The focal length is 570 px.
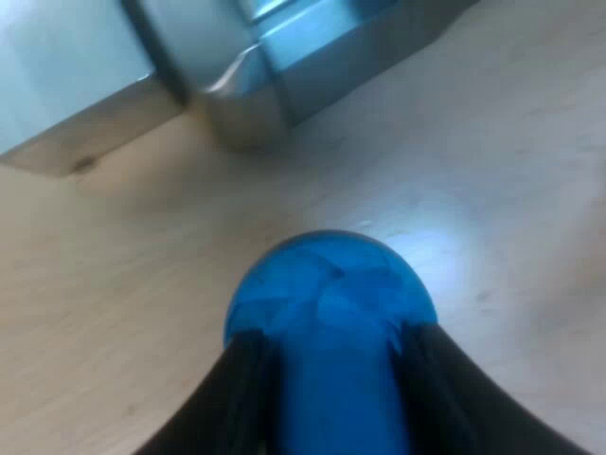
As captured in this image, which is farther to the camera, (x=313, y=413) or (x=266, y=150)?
(x=266, y=150)

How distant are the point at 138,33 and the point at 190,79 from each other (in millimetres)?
18

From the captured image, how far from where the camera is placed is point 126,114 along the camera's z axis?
182 millimetres

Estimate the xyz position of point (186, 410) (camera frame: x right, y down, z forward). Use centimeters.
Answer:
(-1.9, 2.5, 8.6)

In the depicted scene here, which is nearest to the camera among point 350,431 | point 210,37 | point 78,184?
point 350,431

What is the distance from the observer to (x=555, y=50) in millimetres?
215

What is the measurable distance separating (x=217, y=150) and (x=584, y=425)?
175 mm

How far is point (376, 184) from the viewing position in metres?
0.215

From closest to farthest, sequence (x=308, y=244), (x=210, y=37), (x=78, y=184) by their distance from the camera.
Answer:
1. (x=308, y=244)
2. (x=210, y=37)
3. (x=78, y=184)

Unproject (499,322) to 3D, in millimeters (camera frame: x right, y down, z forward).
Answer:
(72, 31, 220)

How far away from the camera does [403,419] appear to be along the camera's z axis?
0.303 ft

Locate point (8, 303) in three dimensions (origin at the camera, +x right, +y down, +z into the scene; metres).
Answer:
(-0.110, 0.022, 0.211)

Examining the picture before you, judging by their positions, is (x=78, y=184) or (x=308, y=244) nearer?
(x=308, y=244)

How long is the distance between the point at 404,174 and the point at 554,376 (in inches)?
3.80

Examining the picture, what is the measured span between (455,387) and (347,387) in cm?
1.6

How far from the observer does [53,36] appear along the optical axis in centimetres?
15.8

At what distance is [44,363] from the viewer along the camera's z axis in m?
0.212

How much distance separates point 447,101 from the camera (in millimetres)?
214

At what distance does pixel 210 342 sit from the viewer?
215 mm

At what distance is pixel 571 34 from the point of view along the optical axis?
215 mm

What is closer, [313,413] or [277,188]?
[313,413]

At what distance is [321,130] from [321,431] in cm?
14.7

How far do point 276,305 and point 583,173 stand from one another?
0.522ft
